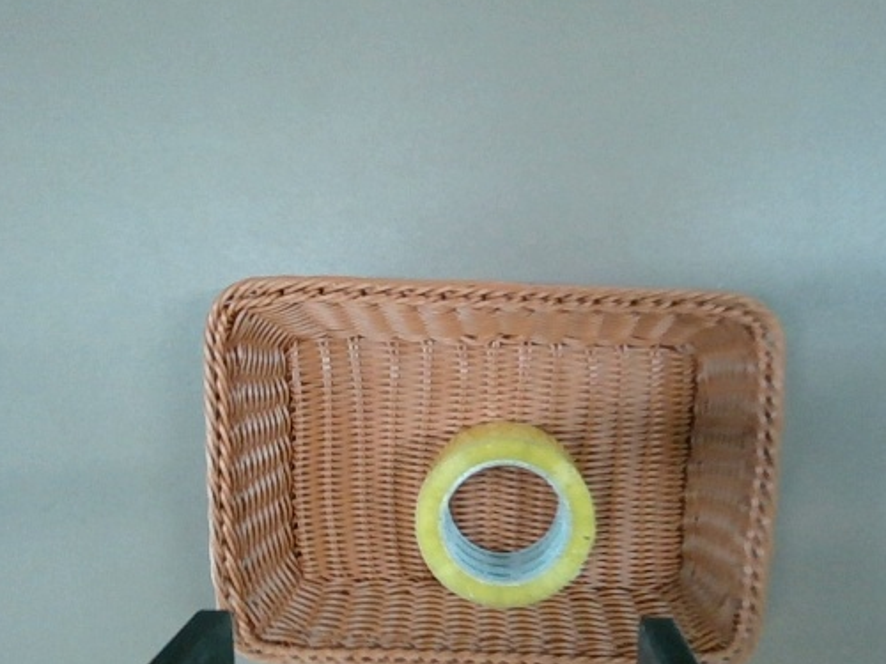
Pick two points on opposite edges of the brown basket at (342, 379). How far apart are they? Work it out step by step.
Real size ≈ 34.4 cm
Edge pixels: (210, 467), (775, 487)
Size in the image = √((775 - 210)² + (487 - 467)²) = 565 px
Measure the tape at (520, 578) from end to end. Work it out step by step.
Real size ≈ 11.6 cm
Edge pixels: (505, 424), (505, 606)
Size in the image = 606 - 424 = 182 px
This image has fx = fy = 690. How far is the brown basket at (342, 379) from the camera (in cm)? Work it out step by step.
Distance = focal length × real size / size in the image = 690 × 34.4 / 565 = 42.0 cm
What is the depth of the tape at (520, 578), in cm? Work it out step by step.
Distance = focal length × real size / size in the image = 690 × 11.6 / 182 = 44.0 cm
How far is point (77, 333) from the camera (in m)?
0.465
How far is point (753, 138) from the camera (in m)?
0.448
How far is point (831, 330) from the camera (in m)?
0.467
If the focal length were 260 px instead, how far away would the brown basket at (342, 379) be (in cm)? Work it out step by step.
Distance = focal length × real size / size in the image = 260 × 34.4 / 565 = 15.8 cm
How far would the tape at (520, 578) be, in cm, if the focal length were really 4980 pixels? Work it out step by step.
Distance = focal length × real size / size in the image = 4980 × 11.6 / 182 = 317.4 cm
